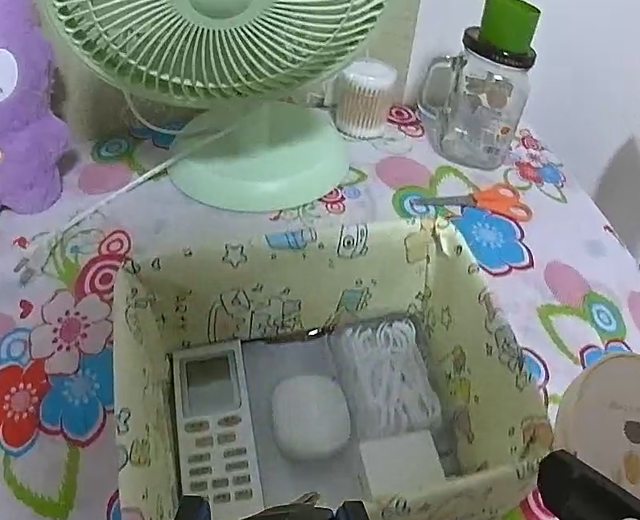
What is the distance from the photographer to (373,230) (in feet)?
0.915

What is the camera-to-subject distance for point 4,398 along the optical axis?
11.32 inches

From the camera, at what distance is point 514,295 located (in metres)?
0.390

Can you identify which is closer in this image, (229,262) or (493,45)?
(229,262)

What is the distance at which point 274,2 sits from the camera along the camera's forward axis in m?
0.255

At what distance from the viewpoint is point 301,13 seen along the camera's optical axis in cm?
26.5

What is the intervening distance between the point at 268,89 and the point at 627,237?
3.162 feet

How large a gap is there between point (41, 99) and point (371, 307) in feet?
1.099

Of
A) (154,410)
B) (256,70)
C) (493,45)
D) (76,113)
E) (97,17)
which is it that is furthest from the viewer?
(76,113)

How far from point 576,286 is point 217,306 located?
0.319 meters

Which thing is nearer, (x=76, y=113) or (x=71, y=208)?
(x=71, y=208)

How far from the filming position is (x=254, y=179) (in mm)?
429

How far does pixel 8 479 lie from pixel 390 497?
9.63 inches

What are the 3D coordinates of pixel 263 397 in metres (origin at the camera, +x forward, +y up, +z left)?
(0.298, -0.085, 0.035)

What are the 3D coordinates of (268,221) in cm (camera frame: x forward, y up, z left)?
(41.9, 3.3, 4.3)

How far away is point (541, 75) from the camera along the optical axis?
2.005 ft

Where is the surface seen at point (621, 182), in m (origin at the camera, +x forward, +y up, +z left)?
(0.826, 0.184, -0.576)

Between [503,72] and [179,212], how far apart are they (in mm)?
325

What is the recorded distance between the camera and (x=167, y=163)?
0.443 m

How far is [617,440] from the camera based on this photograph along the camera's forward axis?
129 millimetres

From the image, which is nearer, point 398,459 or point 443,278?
point 398,459

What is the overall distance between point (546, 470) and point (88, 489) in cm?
25.6

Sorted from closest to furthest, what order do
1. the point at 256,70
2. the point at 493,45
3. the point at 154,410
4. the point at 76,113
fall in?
1. the point at 154,410
2. the point at 256,70
3. the point at 493,45
4. the point at 76,113
